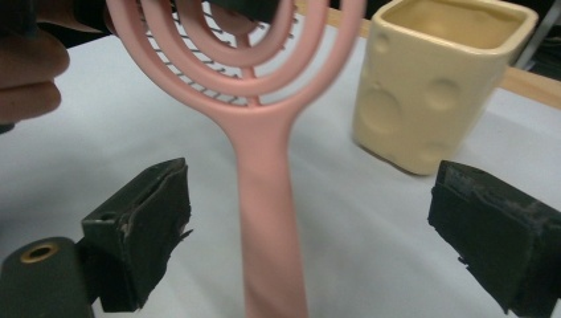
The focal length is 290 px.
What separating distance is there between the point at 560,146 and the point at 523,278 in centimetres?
27.4

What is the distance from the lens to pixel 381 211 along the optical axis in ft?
0.704

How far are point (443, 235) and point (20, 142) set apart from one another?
0.369 m

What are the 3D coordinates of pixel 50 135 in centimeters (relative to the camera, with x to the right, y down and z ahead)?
(-23.2, -2.3, 28.9)

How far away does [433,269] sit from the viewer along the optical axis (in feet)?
0.604

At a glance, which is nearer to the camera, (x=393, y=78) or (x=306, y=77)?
(x=393, y=78)

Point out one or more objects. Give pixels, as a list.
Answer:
- pink handle (267,212)

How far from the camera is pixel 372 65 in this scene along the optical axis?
0.197 meters

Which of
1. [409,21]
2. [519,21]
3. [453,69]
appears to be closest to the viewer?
[453,69]

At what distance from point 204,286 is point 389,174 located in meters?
0.165

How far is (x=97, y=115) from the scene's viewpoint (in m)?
0.309

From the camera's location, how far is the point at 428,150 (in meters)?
0.206

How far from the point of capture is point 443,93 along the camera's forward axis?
17.3 cm

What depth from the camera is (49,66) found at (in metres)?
0.117

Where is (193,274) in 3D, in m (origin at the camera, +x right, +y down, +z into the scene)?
(-0.057, 0.076, 0.189)

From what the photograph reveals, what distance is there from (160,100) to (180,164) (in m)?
0.267

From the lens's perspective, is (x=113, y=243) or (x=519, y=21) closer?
(x=113, y=243)

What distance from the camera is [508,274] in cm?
6.5
